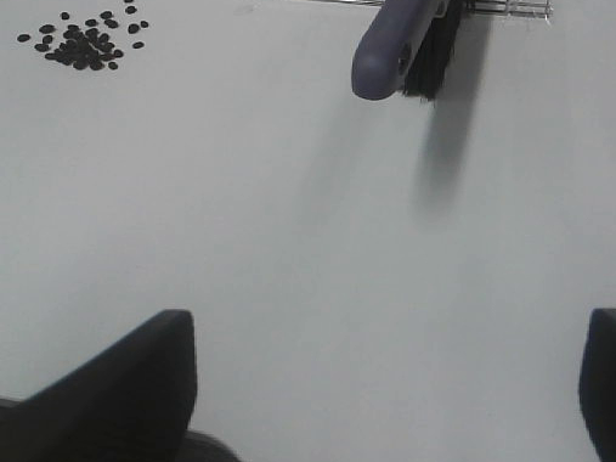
Would lining up on the brush handle @ (x=407, y=15) mean heading right?
yes
Given the gripper's current pointing direction, how far ahead of the fingertips is the brush handle @ (x=407, y=15)?
Projected onto the approach axis, the distance from the fingertips to the brush handle @ (x=407, y=15) comes to 0.261 m.
